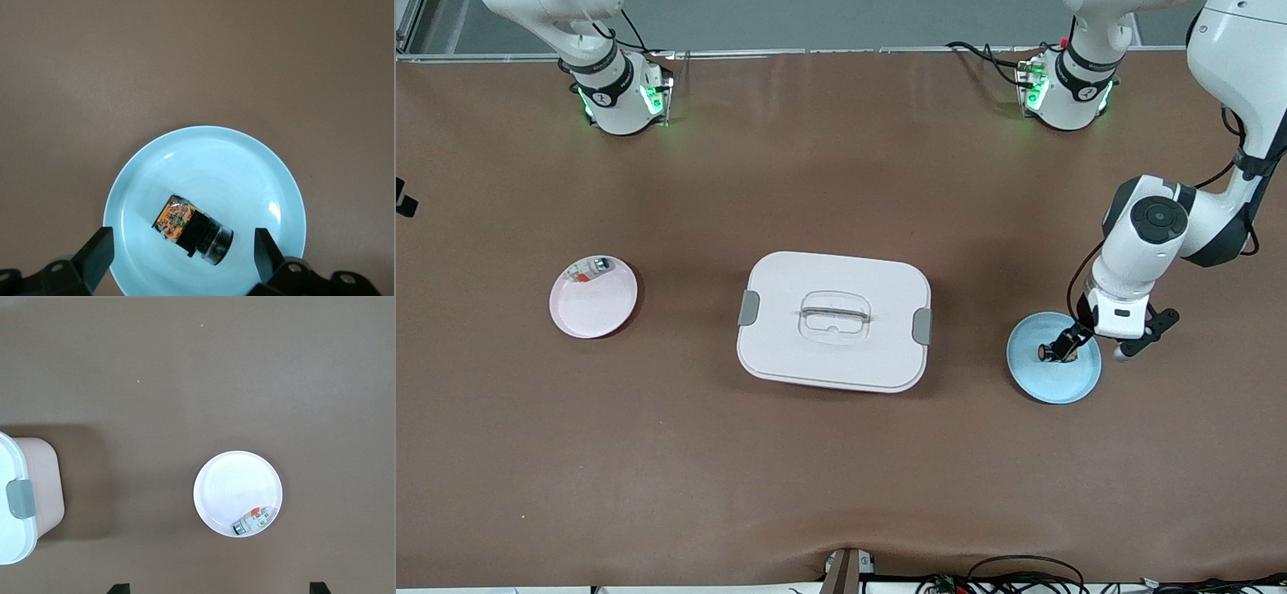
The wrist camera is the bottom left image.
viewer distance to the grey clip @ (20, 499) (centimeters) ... 50.0
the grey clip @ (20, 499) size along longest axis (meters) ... 0.065
